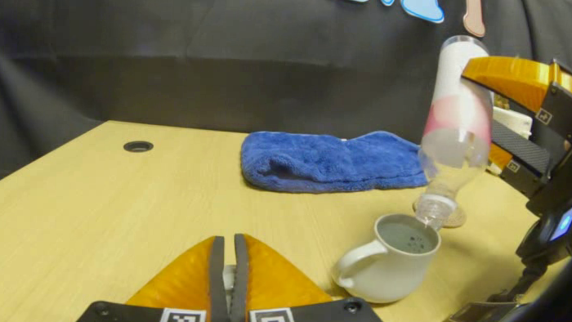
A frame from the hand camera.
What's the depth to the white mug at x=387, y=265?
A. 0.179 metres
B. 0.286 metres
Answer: A.
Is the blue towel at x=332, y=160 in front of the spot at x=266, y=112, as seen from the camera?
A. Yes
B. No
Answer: A.
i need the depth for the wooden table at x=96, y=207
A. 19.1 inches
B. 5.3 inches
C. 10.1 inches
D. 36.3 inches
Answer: C.
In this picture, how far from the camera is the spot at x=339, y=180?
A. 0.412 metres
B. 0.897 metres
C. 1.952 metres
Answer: A.
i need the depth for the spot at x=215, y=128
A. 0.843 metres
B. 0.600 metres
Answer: B.
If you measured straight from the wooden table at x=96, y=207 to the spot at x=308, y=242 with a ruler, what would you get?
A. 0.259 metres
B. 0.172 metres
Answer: A.
